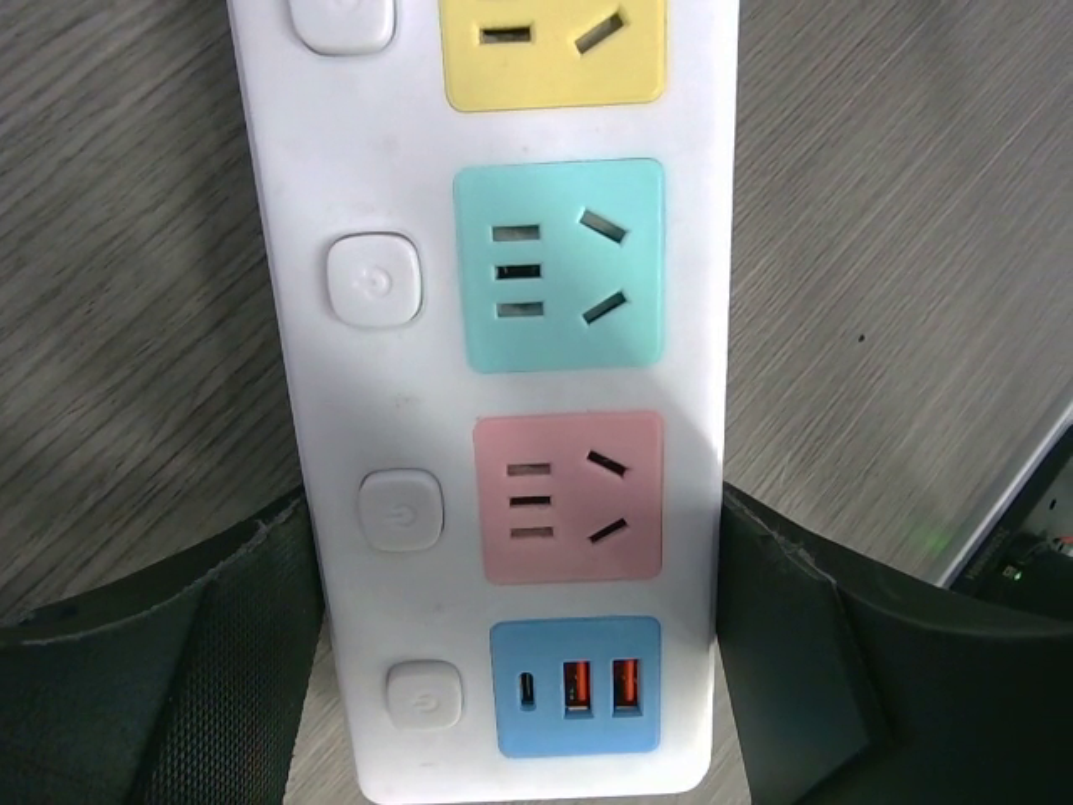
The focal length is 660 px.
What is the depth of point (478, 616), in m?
0.125
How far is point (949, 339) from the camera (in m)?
0.273
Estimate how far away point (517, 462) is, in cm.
11.6
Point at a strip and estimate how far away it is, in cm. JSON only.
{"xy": [403, 386], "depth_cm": 11.2}
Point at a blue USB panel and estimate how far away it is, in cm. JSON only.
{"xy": [569, 688], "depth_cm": 13.0}
